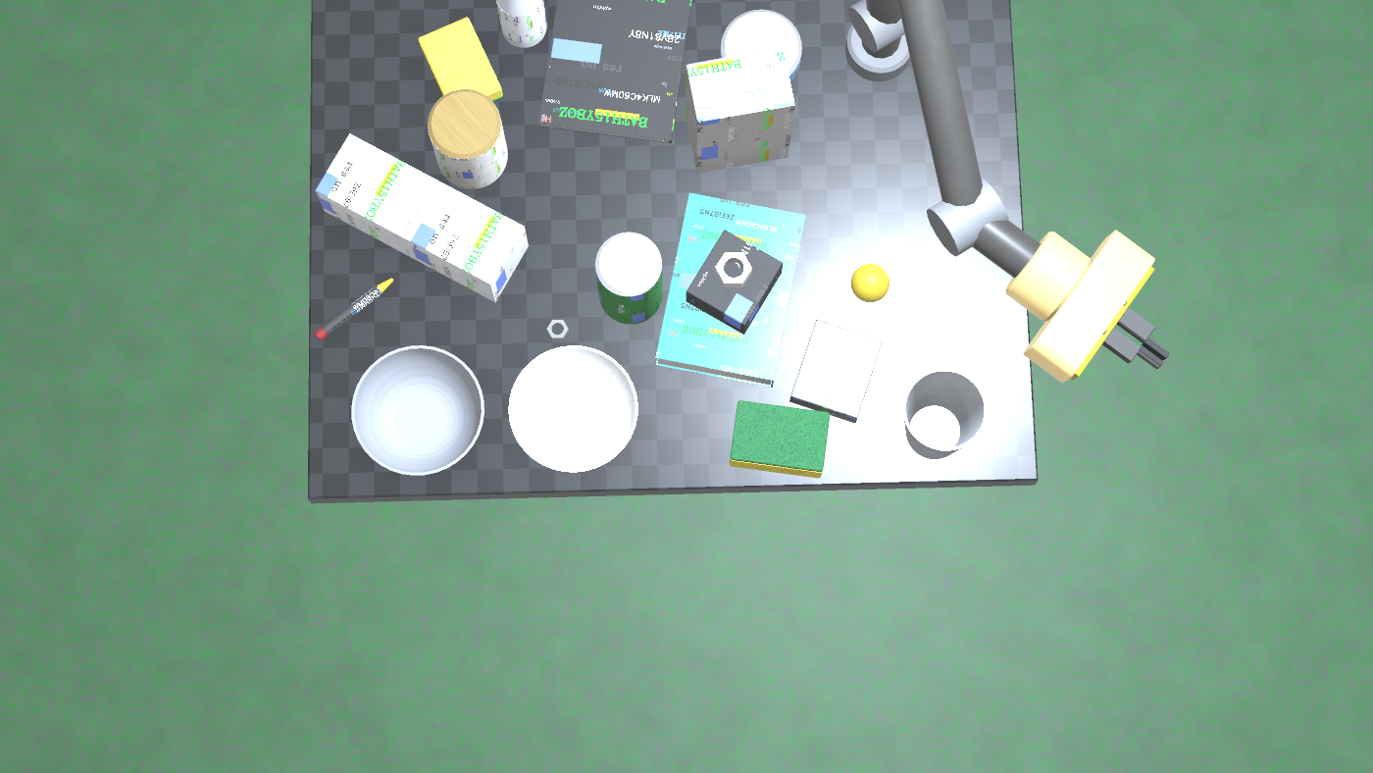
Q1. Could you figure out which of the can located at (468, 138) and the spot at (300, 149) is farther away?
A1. The spot at (300, 149).

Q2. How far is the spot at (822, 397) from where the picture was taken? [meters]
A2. About 2.54 m.

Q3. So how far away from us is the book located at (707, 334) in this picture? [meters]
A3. About 2.55 m.

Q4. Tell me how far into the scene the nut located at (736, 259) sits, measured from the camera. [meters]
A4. About 2.51 m.

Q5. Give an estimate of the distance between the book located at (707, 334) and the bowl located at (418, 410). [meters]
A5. About 0.31 m.

